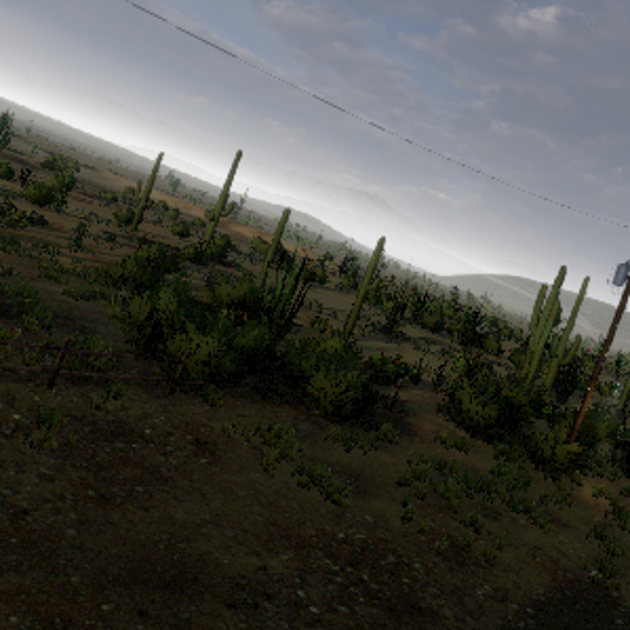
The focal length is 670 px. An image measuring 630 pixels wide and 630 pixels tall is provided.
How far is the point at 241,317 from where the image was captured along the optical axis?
2974cm

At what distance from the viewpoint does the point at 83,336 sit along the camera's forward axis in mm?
17576

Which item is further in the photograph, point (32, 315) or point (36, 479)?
point (32, 315)

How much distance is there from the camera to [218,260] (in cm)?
5612

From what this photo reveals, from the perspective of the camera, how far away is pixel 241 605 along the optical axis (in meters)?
8.43

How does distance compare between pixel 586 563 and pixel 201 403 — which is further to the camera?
pixel 201 403

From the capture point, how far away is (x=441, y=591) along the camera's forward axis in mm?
10514

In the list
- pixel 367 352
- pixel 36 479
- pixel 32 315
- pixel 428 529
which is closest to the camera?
pixel 36 479

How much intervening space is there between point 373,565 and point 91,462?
4487 millimetres

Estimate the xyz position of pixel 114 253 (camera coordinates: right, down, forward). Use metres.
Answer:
(-11.00, -3.64, 41.65)

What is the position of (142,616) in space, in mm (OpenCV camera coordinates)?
(-1654, 3051, 7619)

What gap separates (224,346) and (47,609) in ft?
26.6

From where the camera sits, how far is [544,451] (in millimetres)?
18828

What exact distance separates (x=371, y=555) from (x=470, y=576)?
1.85m

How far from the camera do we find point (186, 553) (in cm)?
930

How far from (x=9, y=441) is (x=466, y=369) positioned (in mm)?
26674

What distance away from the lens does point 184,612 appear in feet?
26.1

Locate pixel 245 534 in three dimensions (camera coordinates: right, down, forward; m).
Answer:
(-0.88, 3.12, 10.32)

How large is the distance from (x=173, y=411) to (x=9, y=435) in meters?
3.44

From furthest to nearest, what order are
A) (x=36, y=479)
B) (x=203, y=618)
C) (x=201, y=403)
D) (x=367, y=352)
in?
(x=367, y=352) > (x=201, y=403) > (x=36, y=479) > (x=203, y=618)

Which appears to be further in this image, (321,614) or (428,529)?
(428,529)

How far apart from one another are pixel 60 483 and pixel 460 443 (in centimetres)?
1128

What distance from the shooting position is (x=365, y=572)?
1039cm
